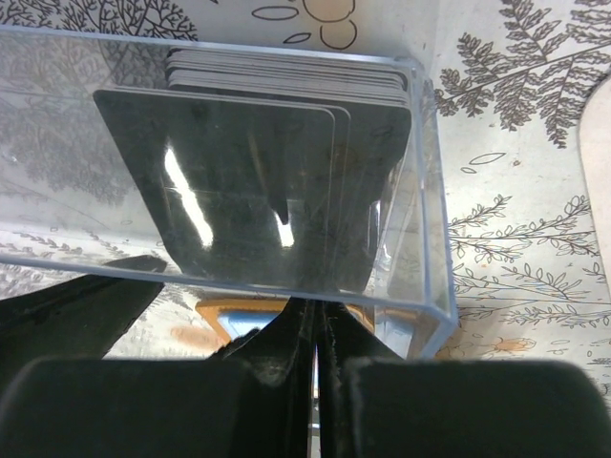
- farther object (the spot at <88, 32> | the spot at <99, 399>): spot at <88, 32>
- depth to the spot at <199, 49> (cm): 9.7
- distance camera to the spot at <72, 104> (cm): 11.9
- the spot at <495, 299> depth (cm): 17.4
